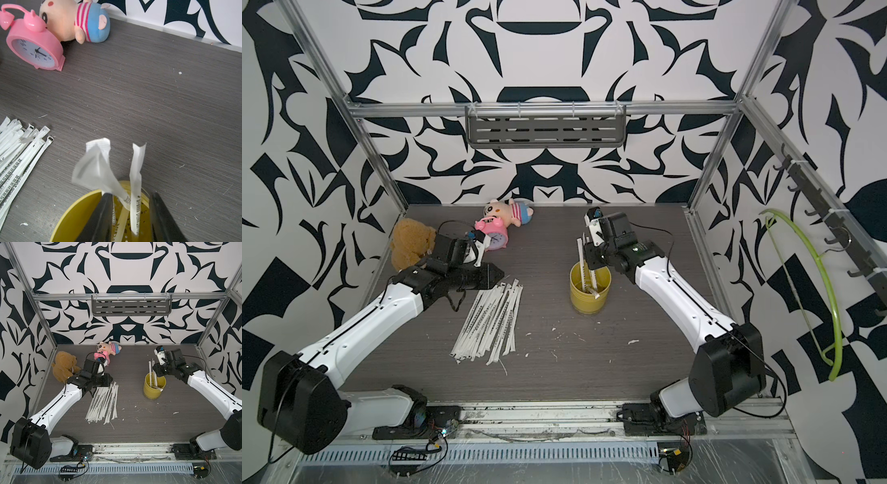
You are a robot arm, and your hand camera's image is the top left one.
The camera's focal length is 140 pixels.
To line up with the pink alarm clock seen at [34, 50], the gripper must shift left.
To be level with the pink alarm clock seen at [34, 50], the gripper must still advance twenty-eight centimetres.
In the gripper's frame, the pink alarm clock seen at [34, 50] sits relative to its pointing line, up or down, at nine centimetres up.
